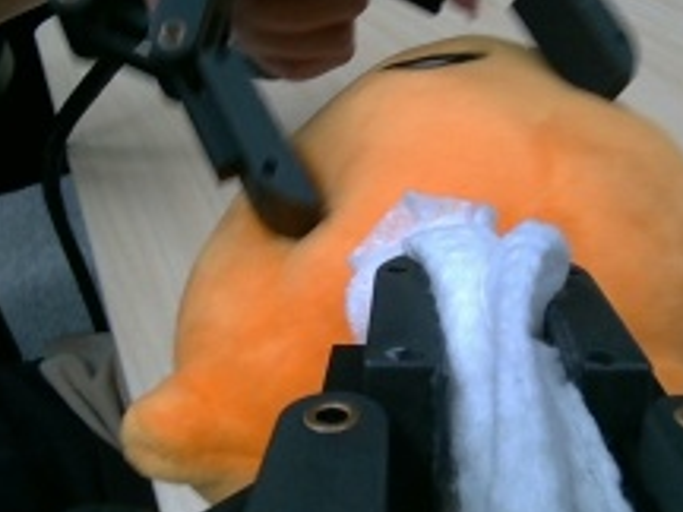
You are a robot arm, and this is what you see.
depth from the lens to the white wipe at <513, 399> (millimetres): 76
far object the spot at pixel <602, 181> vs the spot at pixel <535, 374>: spot at pixel <602, 181>
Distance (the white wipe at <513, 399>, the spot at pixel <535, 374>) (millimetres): 5
